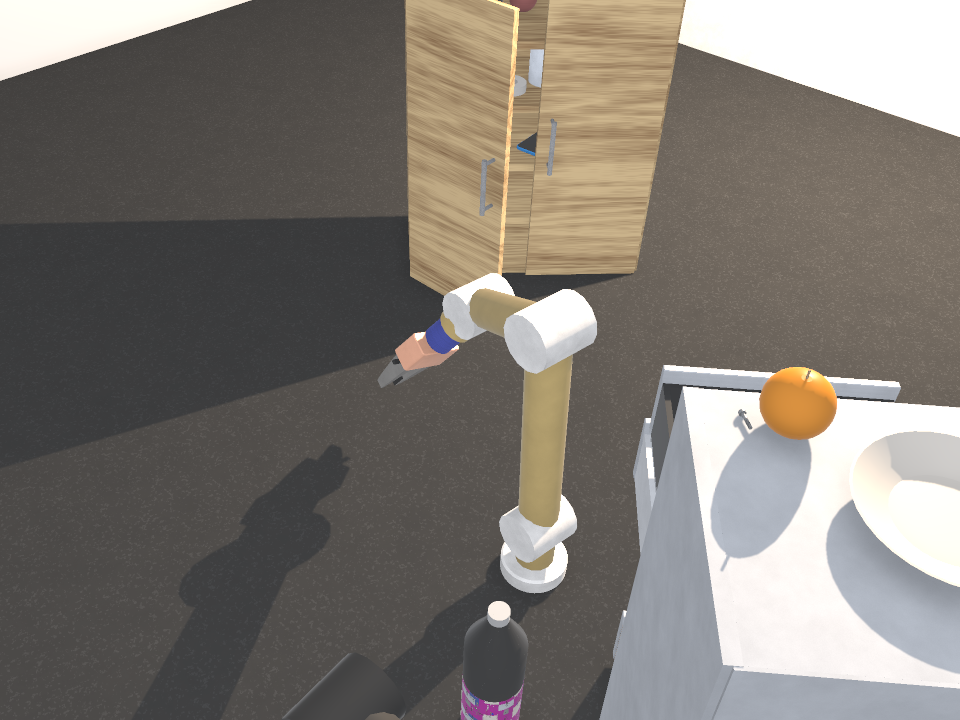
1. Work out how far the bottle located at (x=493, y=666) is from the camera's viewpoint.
roughly 1.23 metres
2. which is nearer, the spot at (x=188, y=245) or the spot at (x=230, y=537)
the spot at (x=230, y=537)
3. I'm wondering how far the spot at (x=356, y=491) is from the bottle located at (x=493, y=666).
roughly 0.61 metres
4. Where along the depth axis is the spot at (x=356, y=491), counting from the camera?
roughly 1.75 metres
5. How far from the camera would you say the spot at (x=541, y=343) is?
roughly 1.25 metres
